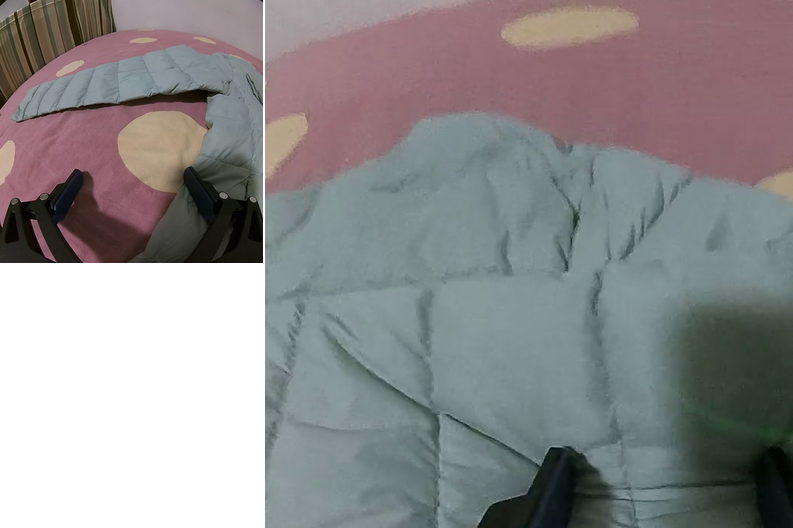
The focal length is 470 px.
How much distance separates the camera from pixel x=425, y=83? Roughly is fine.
314mm.
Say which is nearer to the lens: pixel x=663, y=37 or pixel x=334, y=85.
Pixel x=663, y=37.
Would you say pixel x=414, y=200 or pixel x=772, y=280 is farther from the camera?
Pixel x=414, y=200.
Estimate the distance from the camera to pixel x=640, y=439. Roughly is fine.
100mm.
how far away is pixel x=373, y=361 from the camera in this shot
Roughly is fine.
133mm.
